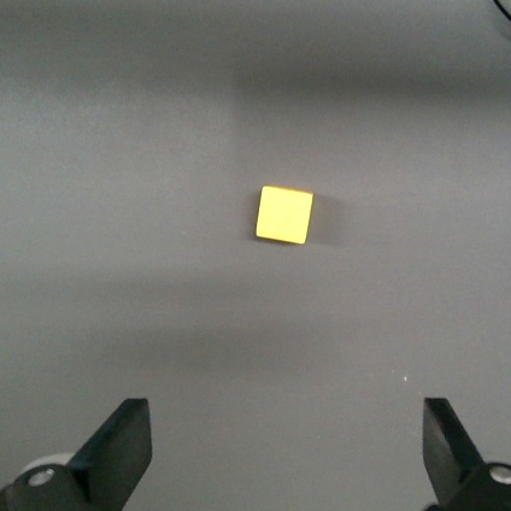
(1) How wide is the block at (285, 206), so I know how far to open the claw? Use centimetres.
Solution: About 4.9cm.
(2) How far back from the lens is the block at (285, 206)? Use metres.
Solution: Roughly 0.461m from the viewpoint.
